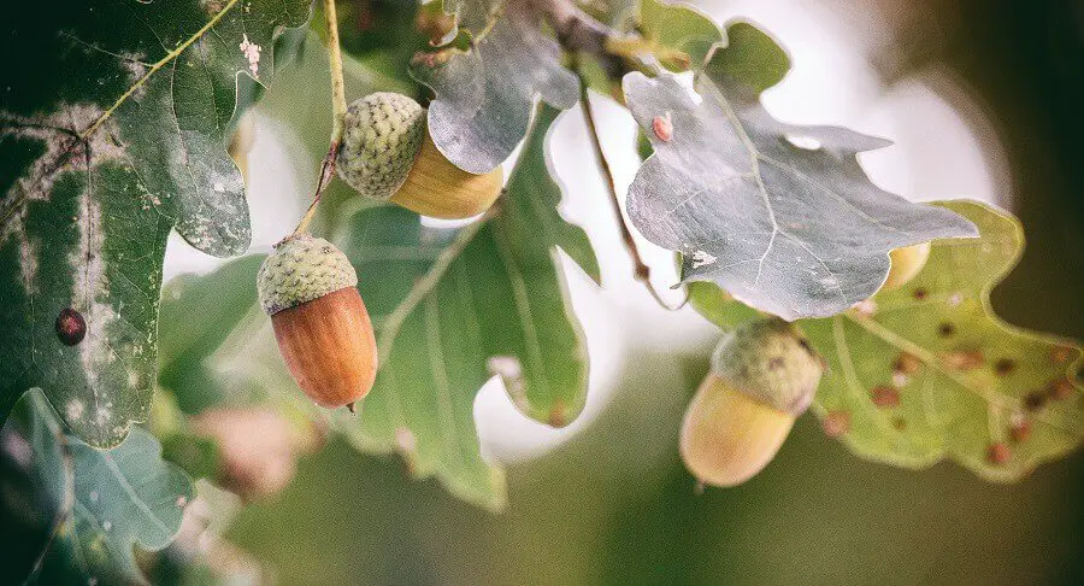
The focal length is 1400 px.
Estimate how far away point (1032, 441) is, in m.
0.284
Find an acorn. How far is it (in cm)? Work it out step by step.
Position in the image: (319, 320)
Edge pixels: (289, 238), (352, 410)
Apparent span = √((352 - 289)² + (410 - 238)²) = 183 px
Real span ≈ 2.7 cm
Depth = focal length · real span / apparent span = 1400 · 2.7 / 183 = 20.7 cm
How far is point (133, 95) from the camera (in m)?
0.195
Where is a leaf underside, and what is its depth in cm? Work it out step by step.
Position in the image: (766, 192)
Edge pixels: (624, 86), (887, 274)
Apparent span = √((887 - 624)² + (274 - 86)²) = 323 px
Real span ≈ 4.7 cm
Depth = focal length · real span / apparent span = 1400 · 4.7 / 323 = 20.4 cm
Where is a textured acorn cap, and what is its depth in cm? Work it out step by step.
Position in the image: (770, 364)
Edge pixels: (720, 341), (816, 386)
Apparent span = √((816 - 720)² + (386 - 341)²) = 106 px
Real span ≈ 1.9 cm
Depth = focal length · real span / apparent span = 1400 · 1.9 / 106 = 25.1 cm
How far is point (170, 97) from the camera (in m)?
0.197
